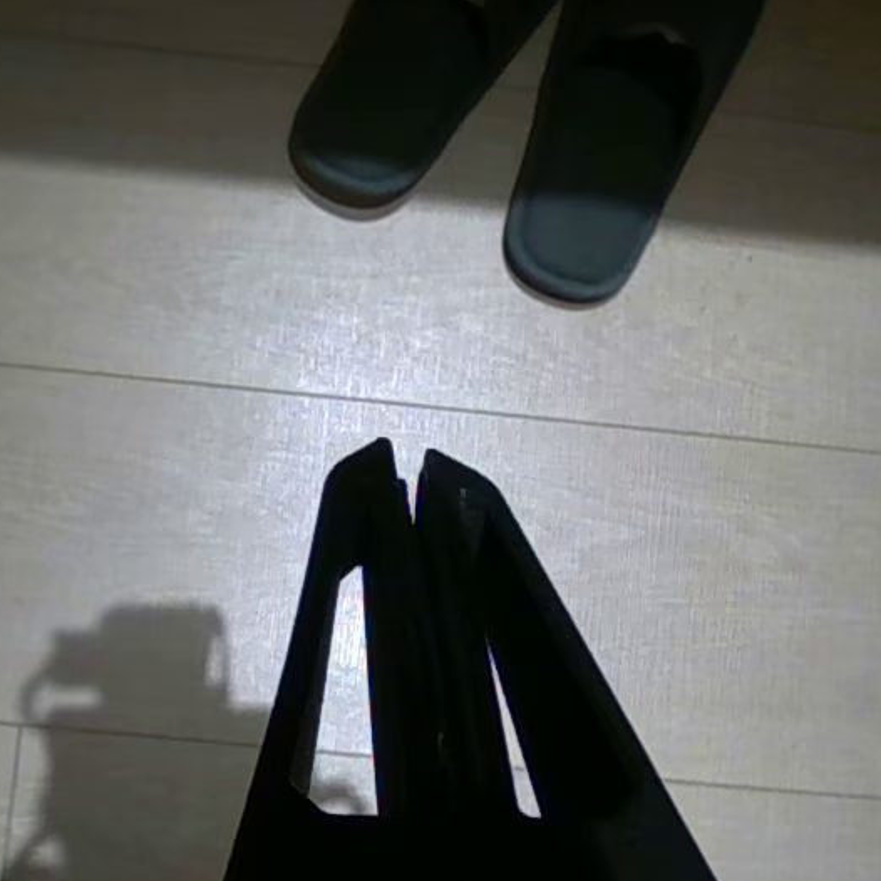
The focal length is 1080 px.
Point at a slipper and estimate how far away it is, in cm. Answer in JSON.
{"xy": [662, 9], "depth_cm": 58.3}
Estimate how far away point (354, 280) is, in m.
0.616
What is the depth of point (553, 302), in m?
0.621
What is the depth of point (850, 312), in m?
0.629
